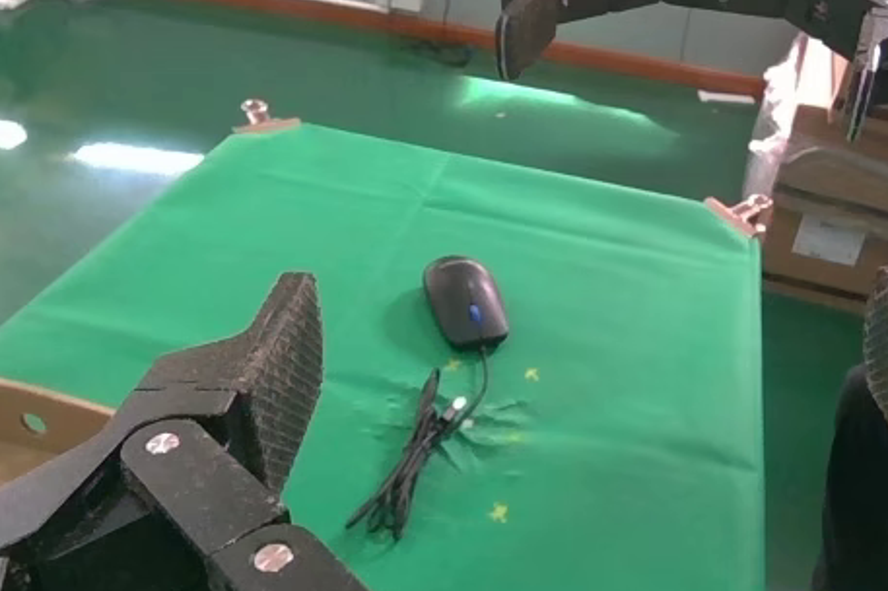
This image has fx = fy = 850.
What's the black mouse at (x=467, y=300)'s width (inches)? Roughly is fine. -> The black mouse at (x=467, y=300) has a width of 2 in.
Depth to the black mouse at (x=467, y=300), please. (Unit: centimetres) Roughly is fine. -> The camera sees the black mouse at (x=467, y=300) at a depth of 69 cm.
